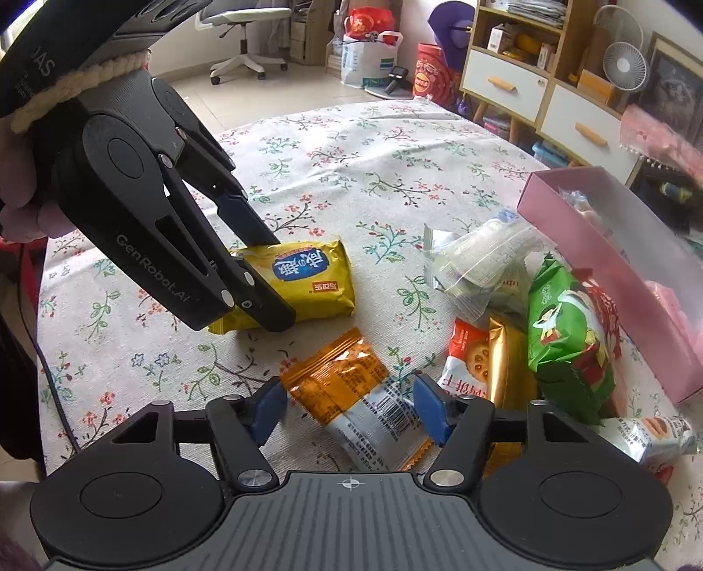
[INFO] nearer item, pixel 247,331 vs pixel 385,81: pixel 247,331
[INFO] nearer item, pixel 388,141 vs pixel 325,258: pixel 325,258
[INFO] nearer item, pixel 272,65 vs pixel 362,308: pixel 362,308
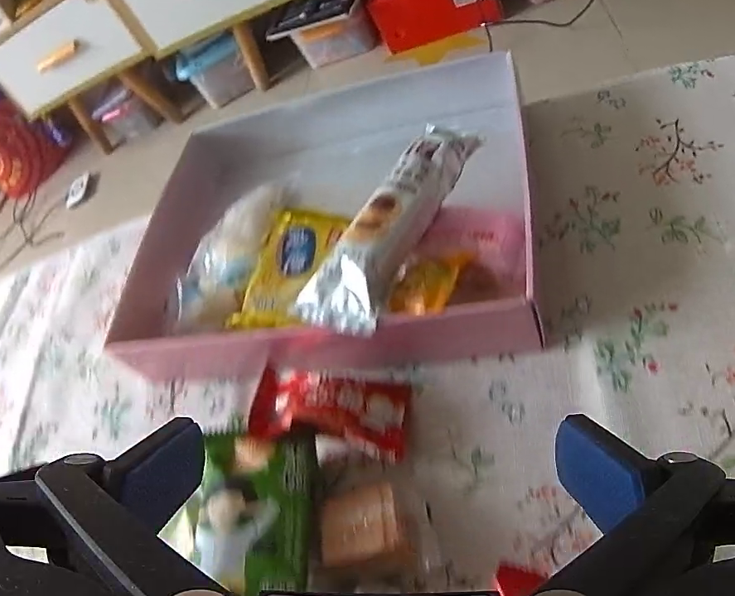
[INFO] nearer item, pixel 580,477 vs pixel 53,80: pixel 580,477
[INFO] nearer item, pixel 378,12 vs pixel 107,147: pixel 378,12
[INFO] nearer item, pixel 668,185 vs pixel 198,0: pixel 668,185
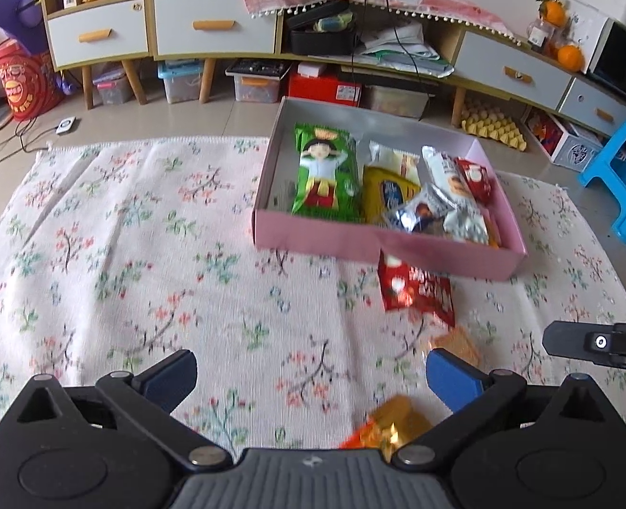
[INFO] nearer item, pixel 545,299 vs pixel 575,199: pixel 545,299
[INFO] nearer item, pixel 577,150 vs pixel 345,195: pixel 345,195
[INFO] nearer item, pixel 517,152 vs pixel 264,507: pixel 264,507
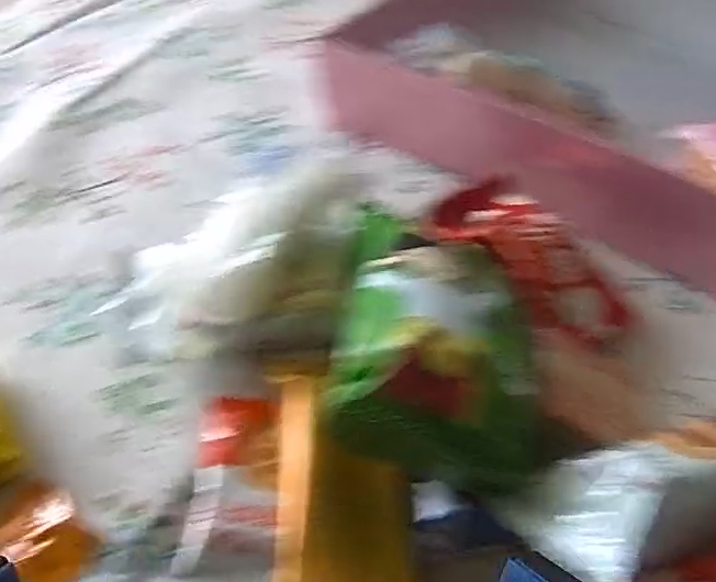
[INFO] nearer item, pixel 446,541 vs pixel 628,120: pixel 446,541
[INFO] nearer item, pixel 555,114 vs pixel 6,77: pixel 555,114
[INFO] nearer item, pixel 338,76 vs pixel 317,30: pixel 338,76
